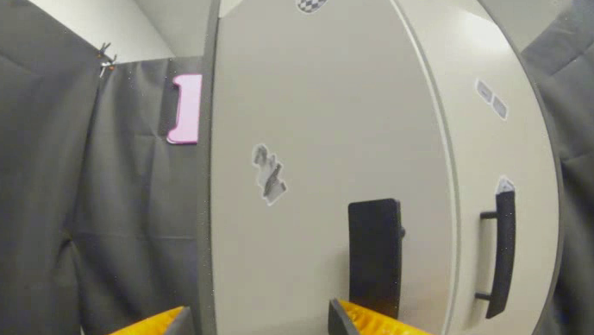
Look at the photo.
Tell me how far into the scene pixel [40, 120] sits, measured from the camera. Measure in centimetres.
approximately 61.8 centimetres
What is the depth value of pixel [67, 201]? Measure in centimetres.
approximately 71.1 centimetres
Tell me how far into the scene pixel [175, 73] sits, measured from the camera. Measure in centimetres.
approximately 100.8 centimetres
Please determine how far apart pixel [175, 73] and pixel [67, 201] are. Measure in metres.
approximately 0.724 metres
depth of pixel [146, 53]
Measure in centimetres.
approximately 211.2 centimetres
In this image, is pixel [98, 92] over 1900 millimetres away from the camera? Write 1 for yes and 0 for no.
0
